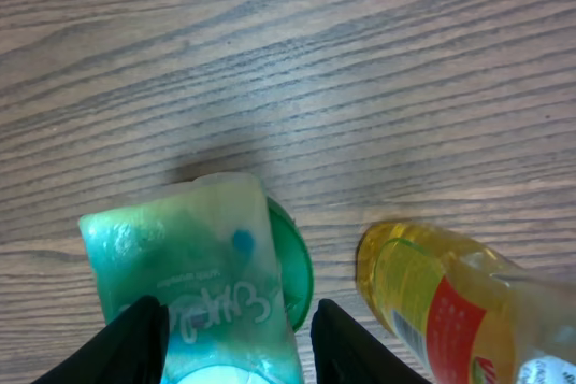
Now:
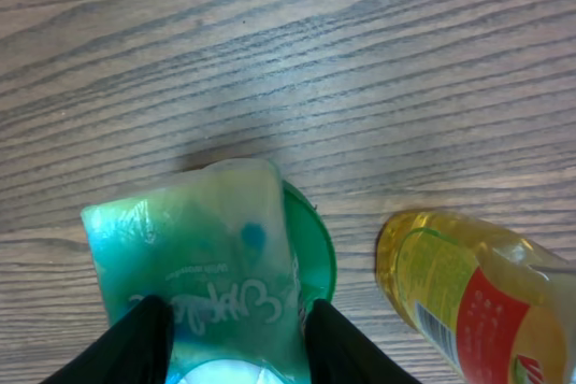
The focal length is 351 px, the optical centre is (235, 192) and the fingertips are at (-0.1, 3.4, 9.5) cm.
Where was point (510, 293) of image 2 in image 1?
[471, 299]
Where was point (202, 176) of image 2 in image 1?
[193, 188]
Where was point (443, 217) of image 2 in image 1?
[417, 228]
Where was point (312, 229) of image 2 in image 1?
[290, 241]
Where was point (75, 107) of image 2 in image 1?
[67, 122]
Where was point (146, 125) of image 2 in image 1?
[136, 140]
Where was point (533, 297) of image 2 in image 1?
[490, 303]
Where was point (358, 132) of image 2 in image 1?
[338, 147]
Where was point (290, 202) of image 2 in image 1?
[272, 215]
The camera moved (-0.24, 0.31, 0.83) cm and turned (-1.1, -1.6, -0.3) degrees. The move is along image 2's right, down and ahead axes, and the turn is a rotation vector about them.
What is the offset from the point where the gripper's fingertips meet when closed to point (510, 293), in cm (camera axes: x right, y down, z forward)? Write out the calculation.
Match in image 1: (471, 299)
Lens distortion: small
With the camera's turn undone = (471, 299) rotated by (1.1, 1.6, 0.3) degrees = (484, 295)
Parallax in x = 484 - 510 = -26 px
Pixels from centre = 484 - 235 = 249 px
Depth = (focal length * move right - pixels from centre * move ahead) / parallax = (351 * (-0.24) - 249 * 0.83) / (-26) = (-84.24 - 206.67) / (-26) = -290.91 / (-26) = 11.2 cm
Right of the camera = (x - centre x) * depth / focal length = (510 - 235) * 11.2 / 351 = 8.8 cm
Down from the camera = (y - centre y) * depth / focal length = (293 - 192) * 11.2 / 351 = 3.2 cm
From the fingertips = (right, down, depth) - fingertips = (8.8, 3.2, 11.2) - (-0.1, 3.4, 9.5) = (8.9, -0.2, 1.7) cm
Would the fingertips close on that exact spot? no
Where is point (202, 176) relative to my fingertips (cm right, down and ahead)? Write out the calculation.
Match in image 1: (193, 188)
Lens distortion: small
With the camera's turn undone = (193, 188) rotated by (1.1, 1.6, 0.3) degrees = (203, 181)
Parallax in y = 181 - 176 = 5 px, too small to triangulate
Depth ~ 8.8 cm
Right of the camera = (x - centre x) * depth / focal length = (202 - 235) * 8.8 / 351 = -0.8 cm
Down from the camera = (y - centre y) * depth / focal length = (176 - 192) * 8.8 / 351 = -0.4 cm
From the fingertips = (right, down, depth) - fingertips = (-0.8, -0.4, 8.8) - (-0.1, 3.4, 9.5) = (-0.7, -3.8, -0.7) cm
Would the fingertips close on that exact spot? no
